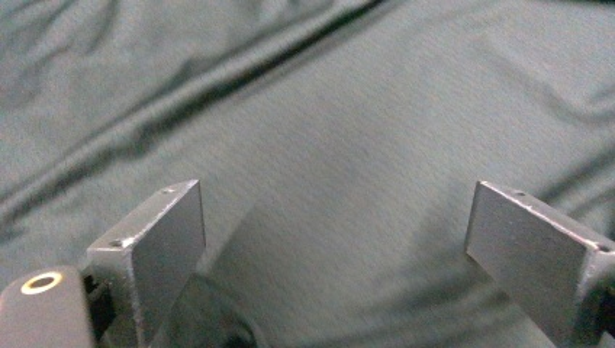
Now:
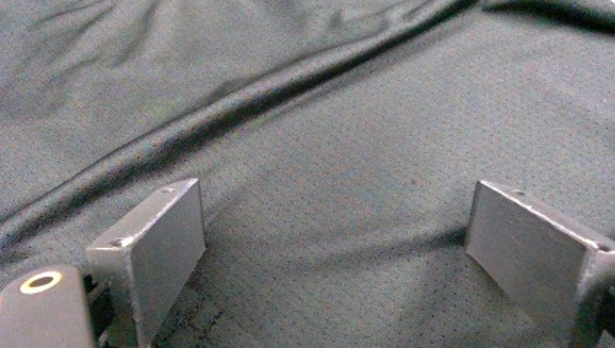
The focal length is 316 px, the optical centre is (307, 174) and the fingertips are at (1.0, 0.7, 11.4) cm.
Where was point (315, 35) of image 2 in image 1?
[274, 11]
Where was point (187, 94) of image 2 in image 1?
[158, 77]
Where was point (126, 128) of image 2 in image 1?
[102, 112]
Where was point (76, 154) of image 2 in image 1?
[57, 139]
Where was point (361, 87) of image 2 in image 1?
[321, 66]
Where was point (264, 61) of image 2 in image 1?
[227, 42]
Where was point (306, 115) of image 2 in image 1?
[273, 96]
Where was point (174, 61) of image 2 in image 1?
[143, 46]
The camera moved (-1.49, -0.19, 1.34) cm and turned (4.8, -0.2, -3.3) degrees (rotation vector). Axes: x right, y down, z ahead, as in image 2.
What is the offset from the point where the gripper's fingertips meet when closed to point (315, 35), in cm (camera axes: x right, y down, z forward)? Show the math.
Same point in image 1: (274, 11)
Lens distortion: small
Without the rotation = (274, 11) rotated by (-4.8, 0.2, 3.3) degrees = (285, 42)
Parallax in x = 285 - 315 = -30 px
Pixels from centre = 285 - 307 = -22 px
Depth = (focal length * move right - pixels from centre * move ahead) / parallax = (316 * (-1.49) - (-22) * 1.34) / (-30) = (-470.84 - (-29.48)) / (-30) = -441.36 / (-30) = 14.7 cm
Right of the camera = (x - centre x) * depth / focal length = (315 - 307) * 14.7 / 316 = 0.4 cm
Down from the camera = (y - centre y) * depth / focal length = (35 - 174) * 14.7 / 316 = -6.5 cm
From the fingertips = (right, down, depth) - fingertips = (0.4, -6.5, 14.7) - (1.0, 0.7, 11.4) = (-0.6, -7.2, 3.3) cm
If I closed now, would that point be between the fingertips? no
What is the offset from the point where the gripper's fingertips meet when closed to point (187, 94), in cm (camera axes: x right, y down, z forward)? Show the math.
Same point in image 1: (158, 77)
Lens distortion: small, but there's too little parallax to triangulate reliably
Estimated depth ≈ 13.1 cm
Right of the camera = (x - centre x) * depth / focal length = (187 - 307) * 13.1 / 316 = -5.0 cm
Down from the camera = (y - centre y) * depth / focal length = (94 - 174) * 13.1 / 316 = -3.3 cm
From the fingertips = (right, down, depth) - fingertips = (-5.0, -3.3, 13.1) - (1.0, 0.7, 11.4) = (-6.0, -4.0, 1.7) cm
If I closed now, would that point be between the fingertips? no
